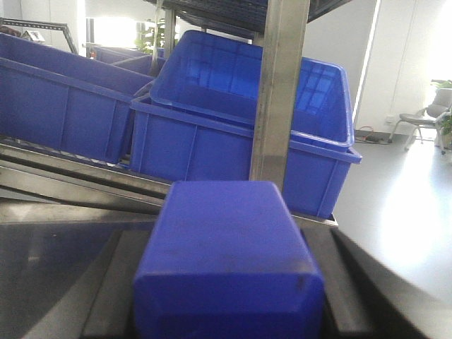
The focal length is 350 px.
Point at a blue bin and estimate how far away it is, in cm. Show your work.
Location: (228, 271)
Endpoints: (141, 260), (313, 260)
Size in the image = 313 - 141 = 172 px
True size: about 3.7 cm
Depth = focal length * true size / size in the image = 350 * 3.7 / 172 = 7.5 cm
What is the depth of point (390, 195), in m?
2.819
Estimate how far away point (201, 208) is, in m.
0.099
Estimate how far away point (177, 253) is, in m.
0.078
